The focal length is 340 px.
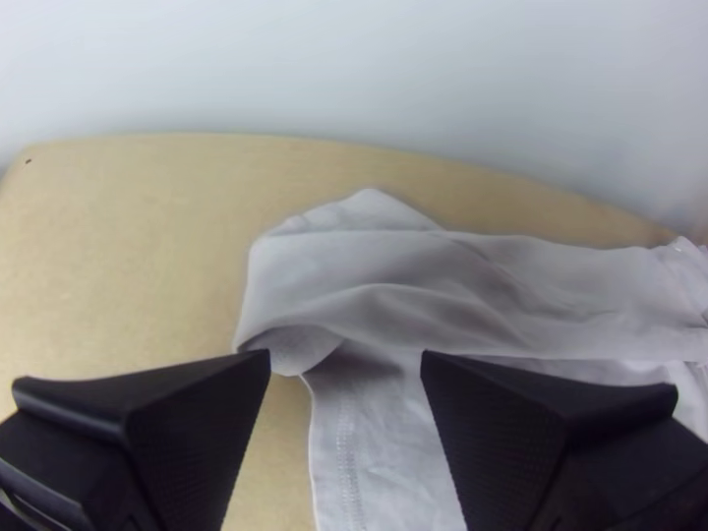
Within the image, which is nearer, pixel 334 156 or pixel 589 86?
pixel 334 156

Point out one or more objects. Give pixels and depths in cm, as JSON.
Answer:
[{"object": "stitched hem", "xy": [349, 472], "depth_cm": 12.1}]

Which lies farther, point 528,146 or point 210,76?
point 528,146

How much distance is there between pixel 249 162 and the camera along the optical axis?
0.720 ft

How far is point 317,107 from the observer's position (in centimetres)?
33.3

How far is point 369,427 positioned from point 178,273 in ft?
0.39

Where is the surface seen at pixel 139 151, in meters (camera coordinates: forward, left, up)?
(0.207, 0.160, 0.086)

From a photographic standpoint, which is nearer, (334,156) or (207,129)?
(334,156)

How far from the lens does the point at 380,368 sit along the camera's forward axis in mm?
150

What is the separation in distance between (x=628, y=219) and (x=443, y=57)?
12.17 inches

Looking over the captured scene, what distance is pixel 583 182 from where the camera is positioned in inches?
17.10

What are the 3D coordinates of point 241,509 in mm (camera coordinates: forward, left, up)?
(102, 44, -96)

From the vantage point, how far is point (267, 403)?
0.13 m

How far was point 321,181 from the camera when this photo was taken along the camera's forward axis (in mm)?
222

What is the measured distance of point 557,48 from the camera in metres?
0.27

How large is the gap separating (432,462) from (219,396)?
0.346ft

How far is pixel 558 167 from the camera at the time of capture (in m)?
0.41

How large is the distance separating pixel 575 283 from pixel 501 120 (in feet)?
0.76
